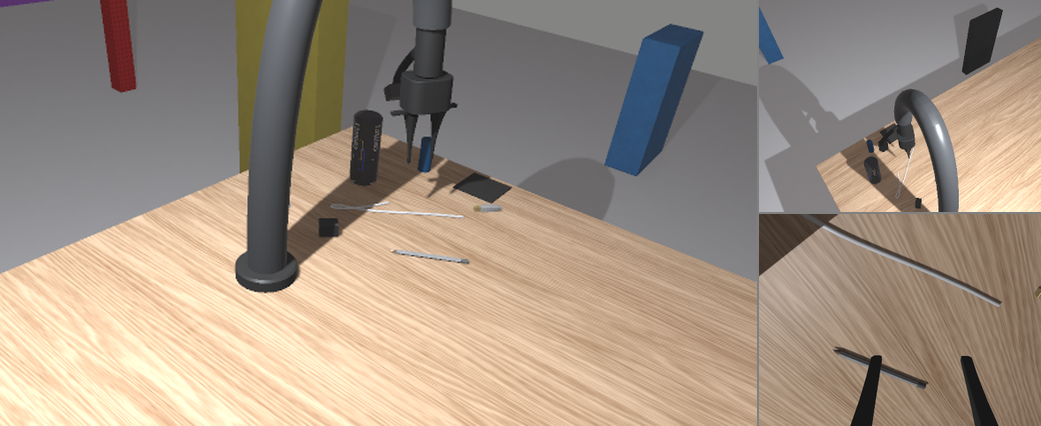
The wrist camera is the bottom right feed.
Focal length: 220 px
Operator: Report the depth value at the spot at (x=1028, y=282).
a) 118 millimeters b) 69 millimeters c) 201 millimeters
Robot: c
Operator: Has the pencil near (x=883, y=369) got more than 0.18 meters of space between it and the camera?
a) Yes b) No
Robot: a
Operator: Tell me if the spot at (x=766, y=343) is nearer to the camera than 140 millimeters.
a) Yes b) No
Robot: b
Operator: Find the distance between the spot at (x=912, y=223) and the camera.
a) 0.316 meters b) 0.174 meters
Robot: b
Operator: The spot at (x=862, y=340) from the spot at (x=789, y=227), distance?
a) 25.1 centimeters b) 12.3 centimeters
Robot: b
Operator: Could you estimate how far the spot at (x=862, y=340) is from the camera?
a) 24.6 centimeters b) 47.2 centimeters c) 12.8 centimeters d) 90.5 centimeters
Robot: a
